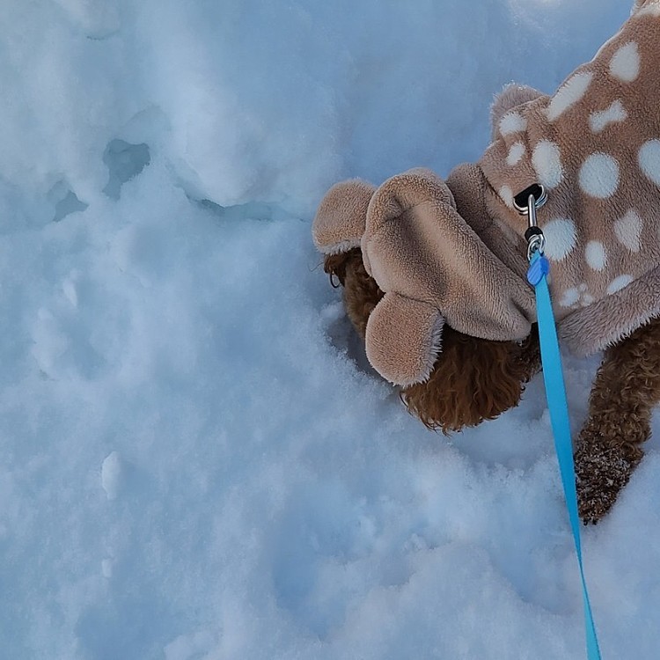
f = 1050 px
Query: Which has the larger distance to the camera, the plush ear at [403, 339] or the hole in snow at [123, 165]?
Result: the hole in snow
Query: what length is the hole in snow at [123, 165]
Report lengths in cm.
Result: 4.5 cm
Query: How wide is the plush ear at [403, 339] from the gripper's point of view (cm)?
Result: 5.8 cm
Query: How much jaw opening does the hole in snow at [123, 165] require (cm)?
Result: 3.2 cm
